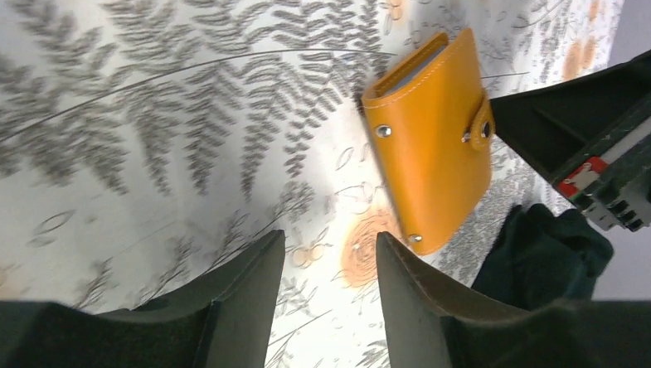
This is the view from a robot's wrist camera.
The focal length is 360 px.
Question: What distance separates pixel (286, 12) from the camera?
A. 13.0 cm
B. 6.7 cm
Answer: A

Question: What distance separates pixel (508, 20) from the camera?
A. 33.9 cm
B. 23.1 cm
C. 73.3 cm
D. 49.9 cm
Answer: B

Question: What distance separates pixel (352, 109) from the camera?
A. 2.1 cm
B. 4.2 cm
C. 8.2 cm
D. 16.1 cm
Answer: D

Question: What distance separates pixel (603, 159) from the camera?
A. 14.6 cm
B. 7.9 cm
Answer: A

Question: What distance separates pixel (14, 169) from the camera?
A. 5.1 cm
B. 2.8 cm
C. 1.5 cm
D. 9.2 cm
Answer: D

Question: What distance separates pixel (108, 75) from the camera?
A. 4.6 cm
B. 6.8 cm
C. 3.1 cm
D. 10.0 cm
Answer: D

